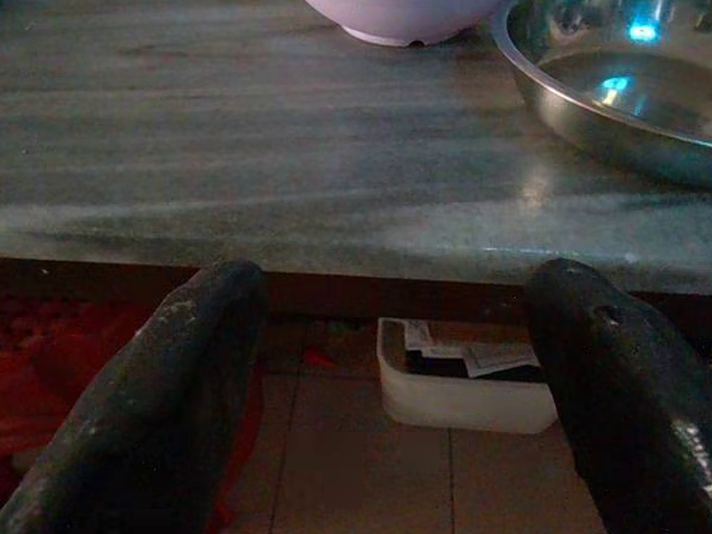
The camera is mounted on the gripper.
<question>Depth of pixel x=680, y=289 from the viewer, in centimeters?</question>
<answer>~17.0 centimeters</answer>
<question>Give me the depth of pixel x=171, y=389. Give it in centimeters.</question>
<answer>~6.2 centimeters</answer>
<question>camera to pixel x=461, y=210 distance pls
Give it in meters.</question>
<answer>~0.183 meters</answer>
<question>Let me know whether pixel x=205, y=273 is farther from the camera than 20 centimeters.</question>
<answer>No</answer>
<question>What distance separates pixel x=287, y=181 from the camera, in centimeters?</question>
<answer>~19.7 centimeters</answer>
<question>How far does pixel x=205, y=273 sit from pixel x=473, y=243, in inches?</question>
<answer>~4.3 inches</answer>
